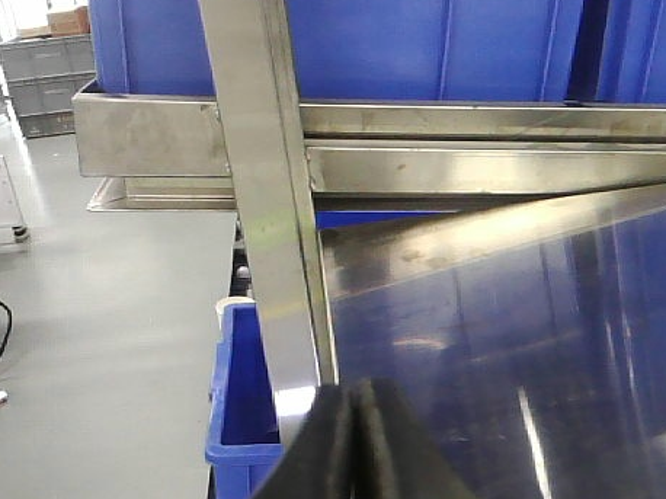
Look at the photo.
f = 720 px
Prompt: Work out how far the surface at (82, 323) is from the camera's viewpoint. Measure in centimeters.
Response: 223.3 cm

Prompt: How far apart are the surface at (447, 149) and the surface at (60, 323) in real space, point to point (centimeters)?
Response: 189.9 cm

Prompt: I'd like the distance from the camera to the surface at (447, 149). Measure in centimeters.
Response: 62.6 cm

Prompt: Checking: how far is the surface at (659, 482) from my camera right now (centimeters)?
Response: 33.9 cm

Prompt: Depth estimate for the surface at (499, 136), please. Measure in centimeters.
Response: 65.2 cm

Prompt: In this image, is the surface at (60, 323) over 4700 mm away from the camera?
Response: no

